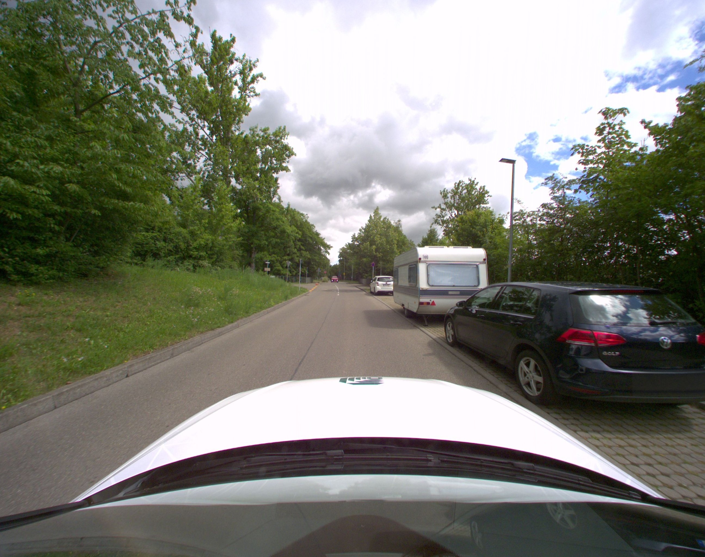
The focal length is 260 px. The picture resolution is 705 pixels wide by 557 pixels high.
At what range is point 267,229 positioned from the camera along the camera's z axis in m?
27.4

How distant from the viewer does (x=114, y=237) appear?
760 cm

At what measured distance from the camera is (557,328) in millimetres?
2945

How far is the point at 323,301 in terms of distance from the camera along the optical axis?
54.6 feet

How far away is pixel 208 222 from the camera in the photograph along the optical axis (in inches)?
705

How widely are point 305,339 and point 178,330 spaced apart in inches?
112

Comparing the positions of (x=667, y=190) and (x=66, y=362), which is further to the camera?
(x=667, y=190)

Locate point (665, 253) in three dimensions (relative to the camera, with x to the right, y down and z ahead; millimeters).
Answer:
(8144, -607, 6971)

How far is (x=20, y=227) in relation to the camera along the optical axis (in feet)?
17.7

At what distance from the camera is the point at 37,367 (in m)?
3.53

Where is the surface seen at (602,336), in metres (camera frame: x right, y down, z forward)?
(2.52, 0.60, 2.72)

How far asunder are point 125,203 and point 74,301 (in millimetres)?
2364

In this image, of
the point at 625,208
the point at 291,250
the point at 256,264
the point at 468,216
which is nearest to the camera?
the point at 625,208

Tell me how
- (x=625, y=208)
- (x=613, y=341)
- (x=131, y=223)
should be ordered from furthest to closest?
1. (x=131, y=223)
2. (x=625, y=208)
3. (x=613, y=341)

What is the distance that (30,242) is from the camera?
5.58 metres

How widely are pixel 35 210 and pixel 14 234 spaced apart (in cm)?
76

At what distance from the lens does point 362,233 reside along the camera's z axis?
92.8 feet

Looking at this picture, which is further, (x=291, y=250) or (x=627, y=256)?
(x=291, y=250)

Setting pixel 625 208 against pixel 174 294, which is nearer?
pixel 625 208

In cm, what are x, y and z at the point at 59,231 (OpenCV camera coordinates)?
(-691, -104, 613)

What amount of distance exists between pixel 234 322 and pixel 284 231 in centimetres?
1931

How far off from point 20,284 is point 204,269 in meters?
10.9

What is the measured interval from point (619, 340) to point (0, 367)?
7.22m
